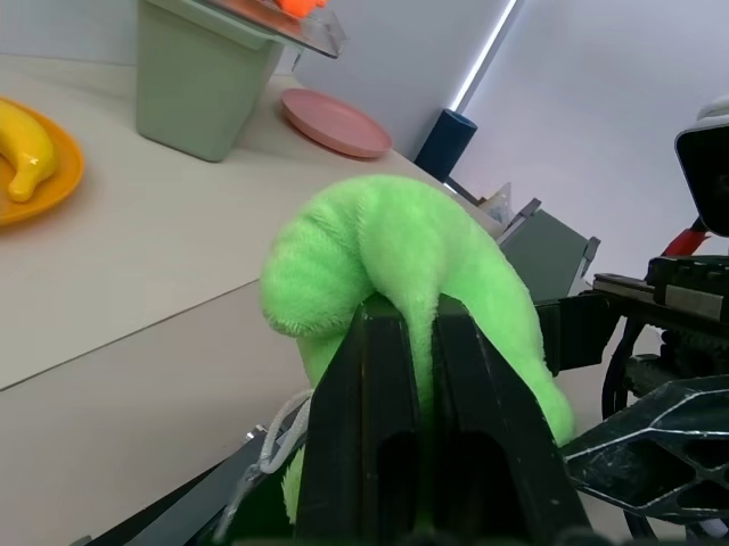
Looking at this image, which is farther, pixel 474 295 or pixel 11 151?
pixel 11 151

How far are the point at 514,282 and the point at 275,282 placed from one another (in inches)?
2.26

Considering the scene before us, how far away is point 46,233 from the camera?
31.2 cm

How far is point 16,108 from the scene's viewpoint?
345 millimetres

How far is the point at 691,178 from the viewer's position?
14.8 centimetres

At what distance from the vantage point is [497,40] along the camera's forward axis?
3.810 feet

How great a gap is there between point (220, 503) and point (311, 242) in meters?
0.115

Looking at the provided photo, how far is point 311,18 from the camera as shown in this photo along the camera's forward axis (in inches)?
19.97

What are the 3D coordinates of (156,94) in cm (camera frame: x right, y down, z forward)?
(-20.5, -17.8, 43.7)

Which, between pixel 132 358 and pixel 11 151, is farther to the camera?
pixel 11 151

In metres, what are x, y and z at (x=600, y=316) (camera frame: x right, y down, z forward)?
(0.085, 0.015, 0.160)

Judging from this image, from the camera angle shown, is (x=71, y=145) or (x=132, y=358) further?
(x=71, y=145)

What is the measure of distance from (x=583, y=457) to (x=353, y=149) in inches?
24.63

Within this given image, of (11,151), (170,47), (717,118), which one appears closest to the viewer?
(717,118)

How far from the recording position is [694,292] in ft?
0.439

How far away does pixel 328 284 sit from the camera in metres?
0.095

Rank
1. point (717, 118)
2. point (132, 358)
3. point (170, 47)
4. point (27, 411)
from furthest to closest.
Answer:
point (170, 47) → point (132, 358) → point (27, 411) → point (717, 118)

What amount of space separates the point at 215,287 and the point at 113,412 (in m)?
0.127

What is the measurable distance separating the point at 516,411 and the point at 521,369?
0.032 m

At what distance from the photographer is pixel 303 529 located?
54 mm

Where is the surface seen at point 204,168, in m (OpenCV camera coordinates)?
(-0.169, -0.113, 0.472)

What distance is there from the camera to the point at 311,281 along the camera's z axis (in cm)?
9.5

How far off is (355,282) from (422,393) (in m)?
0.031
